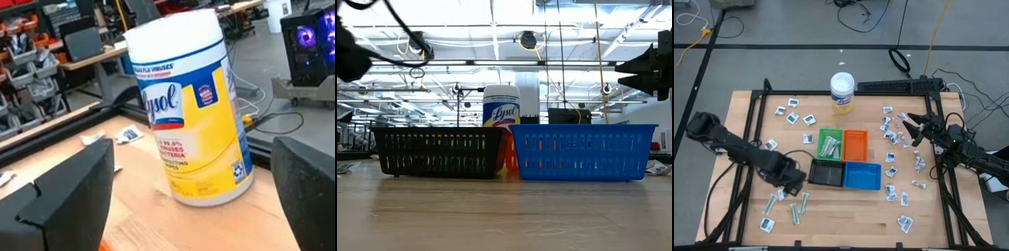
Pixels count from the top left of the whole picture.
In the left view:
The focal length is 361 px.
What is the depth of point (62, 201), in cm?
6.6
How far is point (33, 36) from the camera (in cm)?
247.1
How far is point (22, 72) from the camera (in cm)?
253.2
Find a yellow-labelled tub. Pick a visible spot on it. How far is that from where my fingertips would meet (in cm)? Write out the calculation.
Where the fingertips would meet: at (192, 150), depth: about 10.9 cm
Yellow-labelled tub: at (188, 106), depth: about 37.6 cm
Ahead = object depth - fingertip depth = 37.6 - 10.9 = 26.7 cm
Right of the fingertips: about 2.2 cm
Down from the fingertips: about -0.1 cm
Straight-line distance = sqrt(ahead^2 + right^2 + down^2) = sqrt(26.7^2 + 2.2^2 + (-0.1)^2) = 26.8 cm
